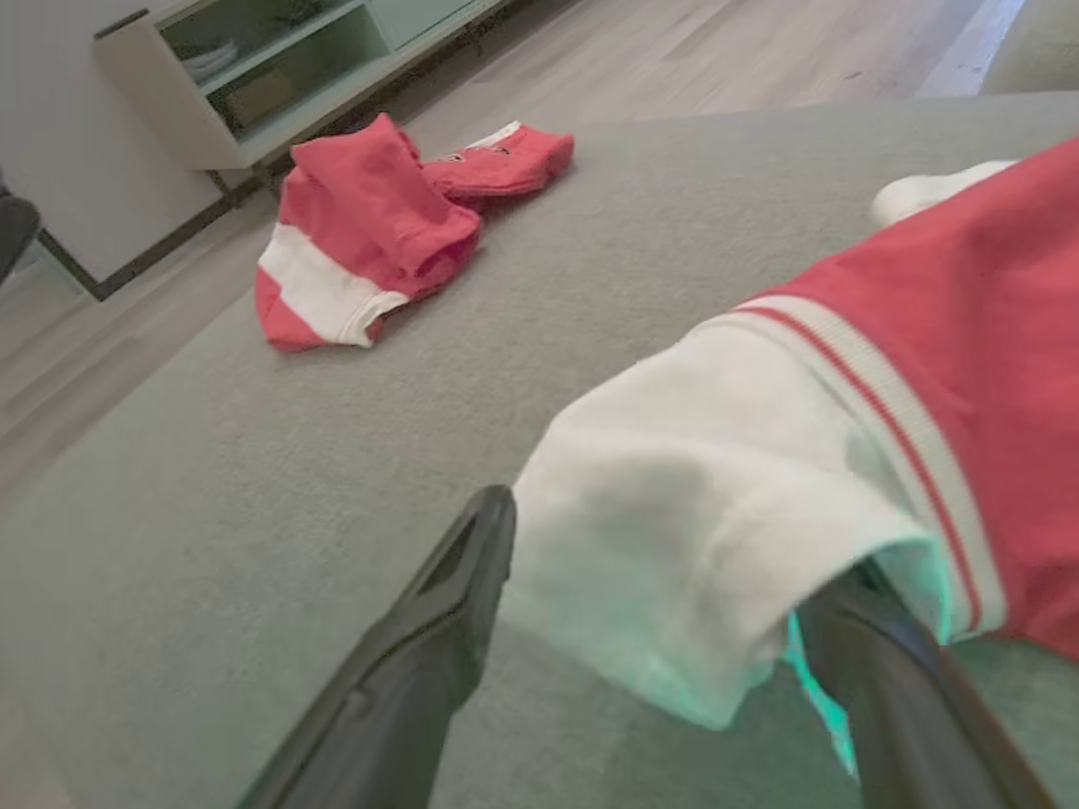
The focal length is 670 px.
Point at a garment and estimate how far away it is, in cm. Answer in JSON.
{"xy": [374, 238], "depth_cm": 33.1}
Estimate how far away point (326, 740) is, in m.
0.065
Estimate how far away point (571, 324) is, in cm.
28.1
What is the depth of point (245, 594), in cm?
25.5
